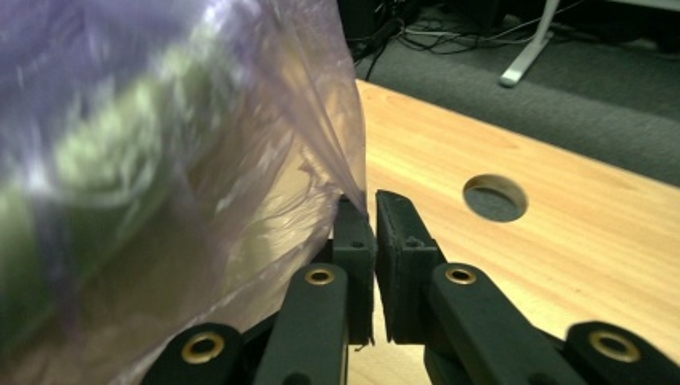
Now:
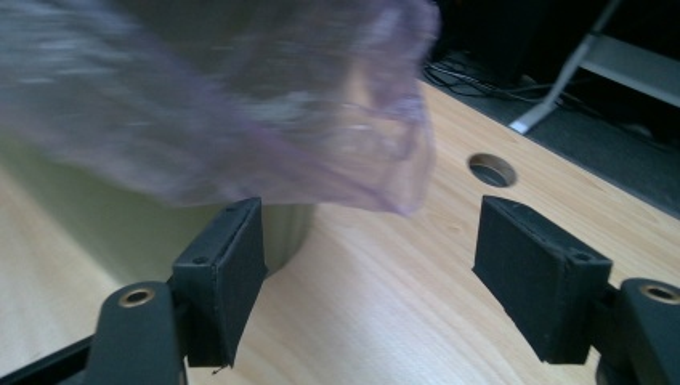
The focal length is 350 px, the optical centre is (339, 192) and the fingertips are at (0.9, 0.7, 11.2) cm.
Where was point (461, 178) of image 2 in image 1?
[458, 221]
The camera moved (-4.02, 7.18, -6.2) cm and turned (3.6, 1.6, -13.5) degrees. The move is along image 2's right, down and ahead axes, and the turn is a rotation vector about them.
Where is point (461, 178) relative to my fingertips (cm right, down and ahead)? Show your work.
Match in image 1: (458, 221)
Lens distortion: small
Without the rotation = (458, 221) rotated by (-3.6, -1.6, 13.5) degrees = (436, 269)
Parallax in y = 269 - 178 = 91 px
Pixels from centre = 269 - 192 = 77 px
Depth = (focal length * move down - pixels from centre * move ahead) / parallax = (350 * 7.18 - 77 * (-6.2)) / 91 = (2513 - (-477.4)) / 91 = 2990.4 / 91 = 32.9 cm
Right of the camera = (x - centre x) * depth / focal length = (461 - 339) * 32.9 / 350 = 11.5 cm
Down from the camera = (y - centre y) * depth / focal length = (178 - 192) * 32.9 / 350 = -1.3 cm
From the fingertips = (right, down, depth) - fingertips = (11.5, -1.3, 32.9) - (0.9, 0.7, 11.2) = (10.6, -2.0, 21.7) cm
Between the fingers? no
